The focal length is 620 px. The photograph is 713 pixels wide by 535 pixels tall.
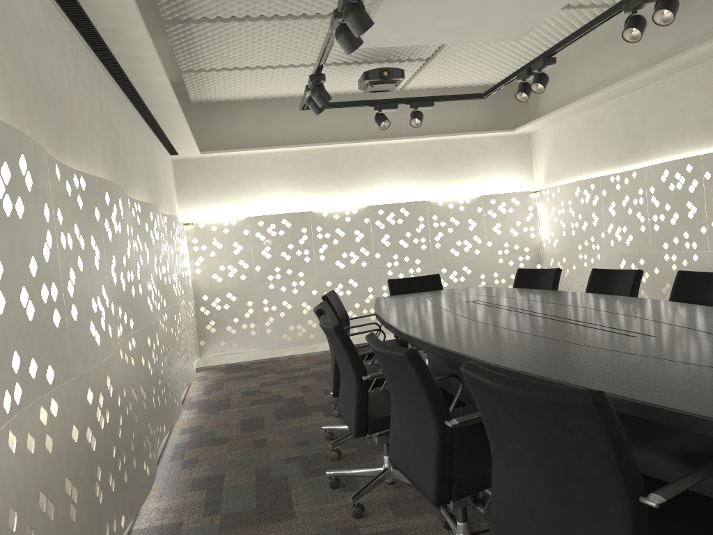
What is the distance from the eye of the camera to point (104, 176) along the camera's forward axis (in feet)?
9.09

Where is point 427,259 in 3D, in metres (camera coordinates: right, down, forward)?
(0.72, -0.08, 6.27)

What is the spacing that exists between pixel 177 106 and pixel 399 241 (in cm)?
292

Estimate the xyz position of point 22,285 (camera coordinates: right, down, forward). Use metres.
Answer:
(-0.78, 0.04, 1.45)

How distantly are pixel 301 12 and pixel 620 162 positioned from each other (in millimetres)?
2933

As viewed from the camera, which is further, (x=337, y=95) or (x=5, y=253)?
(x=337, y=95)

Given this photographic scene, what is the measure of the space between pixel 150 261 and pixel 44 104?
5.11ft

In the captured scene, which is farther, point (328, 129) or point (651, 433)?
point (328, 129)

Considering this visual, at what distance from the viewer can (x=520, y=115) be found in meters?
6.57

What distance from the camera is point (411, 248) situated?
6.25 metres

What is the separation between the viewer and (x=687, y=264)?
439 cm

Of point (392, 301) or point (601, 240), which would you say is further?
point (601, 240)

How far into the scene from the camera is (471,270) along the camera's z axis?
20.8 ft

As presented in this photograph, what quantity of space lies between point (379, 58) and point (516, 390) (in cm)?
413

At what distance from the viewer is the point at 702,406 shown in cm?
127

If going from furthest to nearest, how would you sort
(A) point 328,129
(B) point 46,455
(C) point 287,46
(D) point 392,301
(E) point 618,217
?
(A) point 328,129 → (E) point 618,217 → (C) point 287,46 → (D) point 392,301 → (B) point 46,455

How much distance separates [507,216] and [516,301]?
322 centimetres

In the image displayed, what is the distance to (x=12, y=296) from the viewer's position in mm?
1385

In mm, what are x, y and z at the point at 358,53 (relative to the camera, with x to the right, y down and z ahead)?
(13, -1642, 4735)

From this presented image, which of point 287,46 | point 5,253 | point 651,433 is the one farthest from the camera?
point 287,46

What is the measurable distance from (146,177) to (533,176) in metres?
4.16

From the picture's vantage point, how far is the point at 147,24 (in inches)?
165

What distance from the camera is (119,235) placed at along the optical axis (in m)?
2.61
